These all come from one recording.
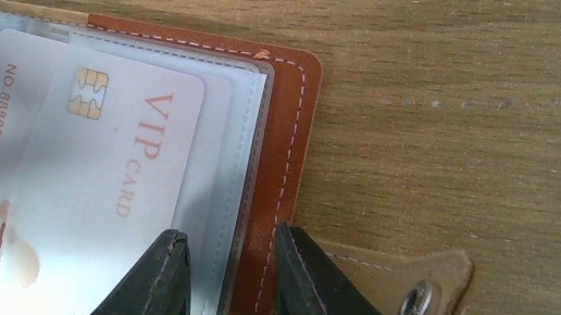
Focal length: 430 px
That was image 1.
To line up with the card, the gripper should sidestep left.
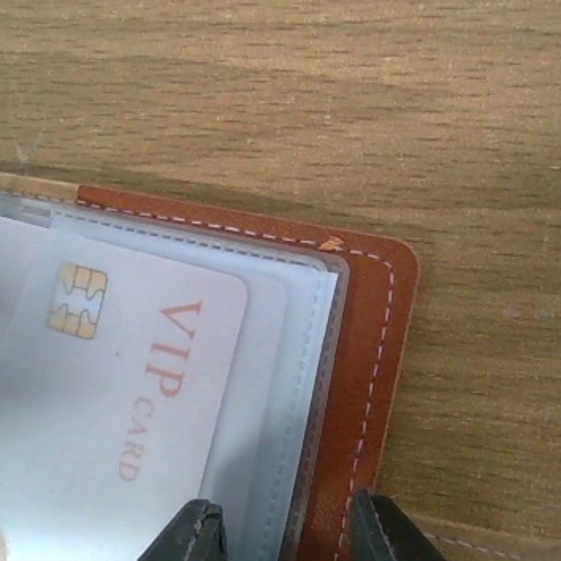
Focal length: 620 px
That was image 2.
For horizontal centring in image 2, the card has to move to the right.
